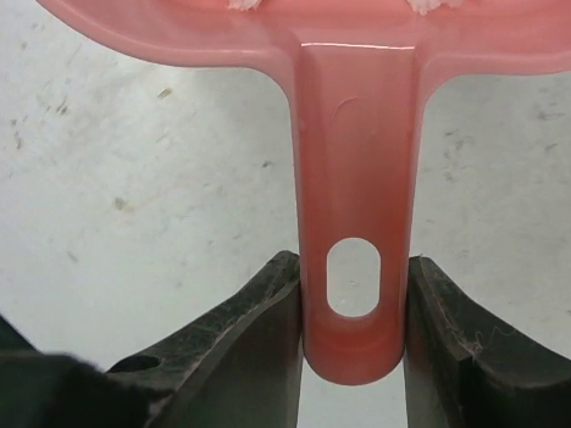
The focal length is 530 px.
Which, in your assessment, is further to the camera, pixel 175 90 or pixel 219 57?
pixel 175 90

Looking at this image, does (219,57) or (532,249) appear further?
(532,249)

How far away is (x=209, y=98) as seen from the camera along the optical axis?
275 mm

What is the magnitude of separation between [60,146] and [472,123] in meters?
0.215

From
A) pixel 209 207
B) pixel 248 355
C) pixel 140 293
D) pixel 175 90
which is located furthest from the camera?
pixel 140 293

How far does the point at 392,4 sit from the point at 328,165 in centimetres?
4.2

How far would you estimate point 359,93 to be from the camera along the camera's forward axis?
104 mm

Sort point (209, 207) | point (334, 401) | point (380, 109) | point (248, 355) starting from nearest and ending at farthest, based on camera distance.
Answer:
point (248, 355) → point (380, 109) → point (209, 207) → point (334, 401)

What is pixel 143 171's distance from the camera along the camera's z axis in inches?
11.45

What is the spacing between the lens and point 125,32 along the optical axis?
0.352 feet

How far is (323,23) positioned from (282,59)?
16 millimetres

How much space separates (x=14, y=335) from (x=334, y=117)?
29.2 cm

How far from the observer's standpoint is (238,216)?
29.8 cm

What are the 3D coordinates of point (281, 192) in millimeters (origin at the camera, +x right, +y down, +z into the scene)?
(-1, -12, 292)

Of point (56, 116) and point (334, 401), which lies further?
point (334, 401)

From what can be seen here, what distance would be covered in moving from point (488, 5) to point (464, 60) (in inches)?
1.05

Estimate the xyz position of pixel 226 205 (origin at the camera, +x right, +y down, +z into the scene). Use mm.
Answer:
(-31, -5, 296)

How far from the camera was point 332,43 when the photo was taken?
103mm

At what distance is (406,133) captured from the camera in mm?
105

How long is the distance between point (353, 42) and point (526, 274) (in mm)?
252

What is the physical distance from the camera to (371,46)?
0.332 ft

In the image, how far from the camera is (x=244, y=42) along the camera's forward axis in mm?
108

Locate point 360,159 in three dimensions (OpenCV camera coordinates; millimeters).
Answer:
(16, -11, 110)
